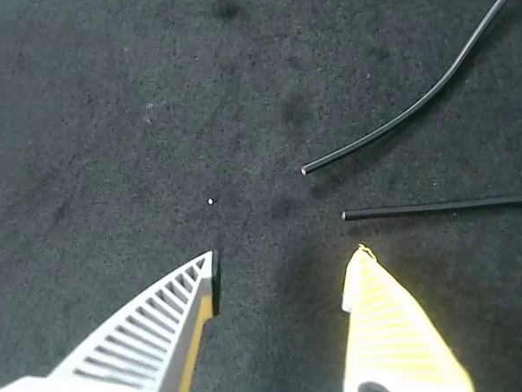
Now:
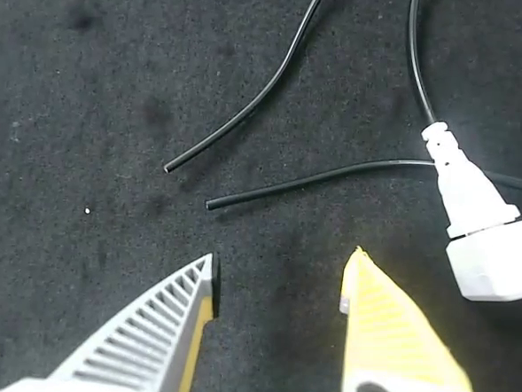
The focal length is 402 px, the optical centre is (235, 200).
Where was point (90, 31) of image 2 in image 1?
[234, 21]
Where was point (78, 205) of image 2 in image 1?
[201, 194]
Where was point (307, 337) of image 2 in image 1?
hidden
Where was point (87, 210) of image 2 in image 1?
[210, 201]
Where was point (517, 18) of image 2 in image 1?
out of view
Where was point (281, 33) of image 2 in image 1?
[445, 39]
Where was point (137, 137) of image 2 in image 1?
[270, 134]
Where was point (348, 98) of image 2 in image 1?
[520, 119]
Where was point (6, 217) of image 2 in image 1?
[129, 196]
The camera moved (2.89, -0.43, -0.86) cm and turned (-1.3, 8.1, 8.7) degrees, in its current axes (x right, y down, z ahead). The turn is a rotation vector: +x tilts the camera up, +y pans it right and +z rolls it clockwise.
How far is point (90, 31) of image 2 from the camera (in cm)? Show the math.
Same point in image 1: (234, 21)
Lens distortion: small
With the camera's turn undone = (234, 21) rotated by (1.3, -8.1, -8.7) degrees = (148, 14)
Shift in x = 148 − 90 = 58 px
Pixels from centre = 148 − 235 = -87 px
Depth = (focal length × move right − pixels from centre × move ahead) ÷ shift = (402 × 2.89 − (-87) × (-0.86)) ÷ 58 = (1161.78 − 74.82) ÷ 58 = 1086.96 ÷ 58 = 18.7 cm
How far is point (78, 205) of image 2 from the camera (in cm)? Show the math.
Same point in image 1: (201, 194)
Lens distortion: small
With the camera's turn undone = (201, 194) rotated by (1.3, -8.1, -8.7) degrees = (142, 194)
Shift in x = 142 − 78 = 64 px
Pixels from centre = 142 − 235 = -93 px
Depth = (focal length × move right − pixels from centre × move ahead) ÷ shift = (402 × 2.89 − (-93) × (-0.86)) ÷ 64 = (1161.78 − 79.98) ÷ 64 = 1081.8 ÷ 64 = 16.9 cm
